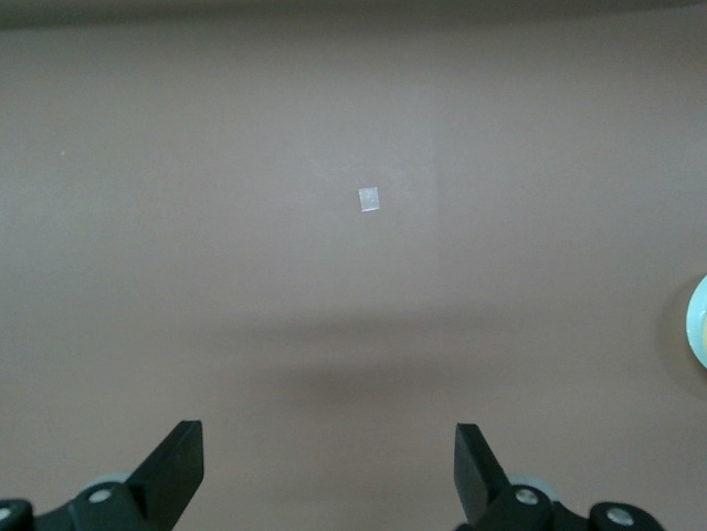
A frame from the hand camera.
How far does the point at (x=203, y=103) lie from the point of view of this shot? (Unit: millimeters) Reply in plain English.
The camera is separated from the point at (x=203, y=103) by 571 mm.
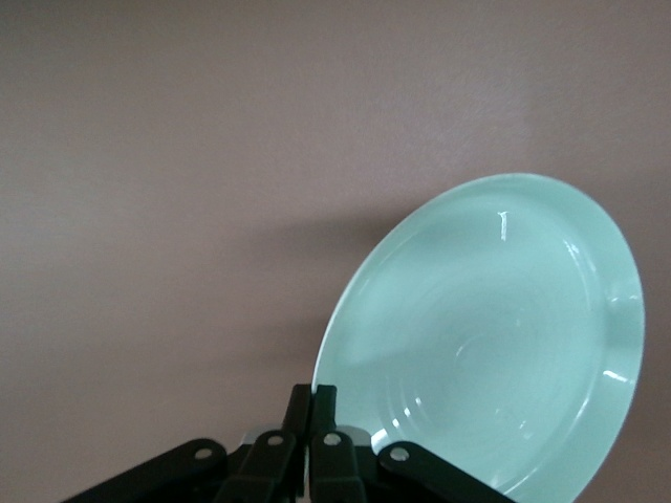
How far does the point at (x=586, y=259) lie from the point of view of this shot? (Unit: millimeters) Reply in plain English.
The camera is separated from the point at (x=586, y=259) by 185 mm.
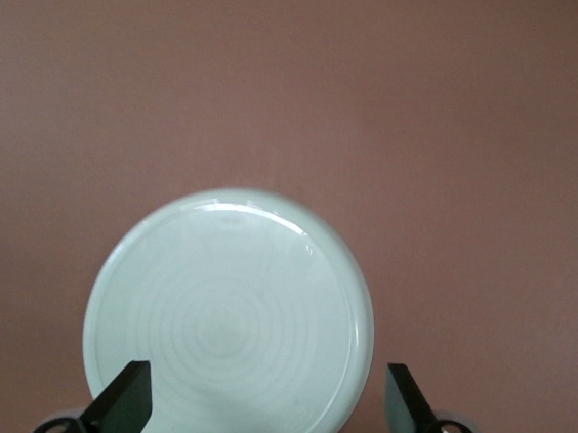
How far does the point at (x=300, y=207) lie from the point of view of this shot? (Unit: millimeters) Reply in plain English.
The camera is separated from the point at (x=300, y=207) by 254 mm.
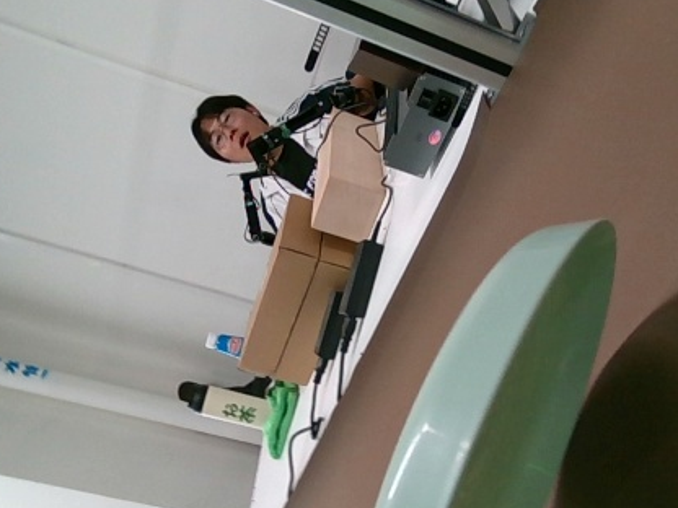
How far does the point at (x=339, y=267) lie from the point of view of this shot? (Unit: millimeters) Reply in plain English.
The camera is separated from the point at (x=339, y=267) by 1056 mm.
